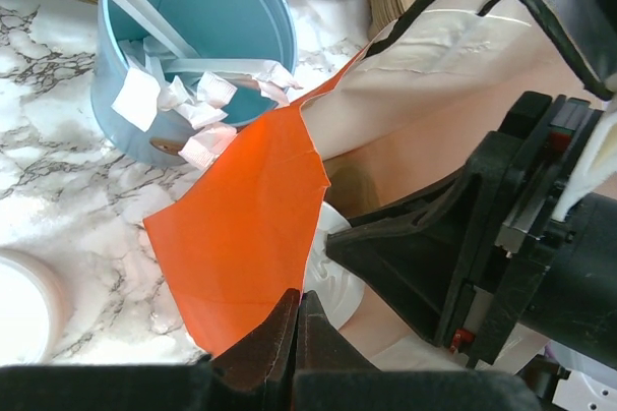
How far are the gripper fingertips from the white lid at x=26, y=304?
21.6 centimeters
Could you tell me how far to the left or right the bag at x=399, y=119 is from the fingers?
6.8 centimeters right
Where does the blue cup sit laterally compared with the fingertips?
3.4 centimeters left
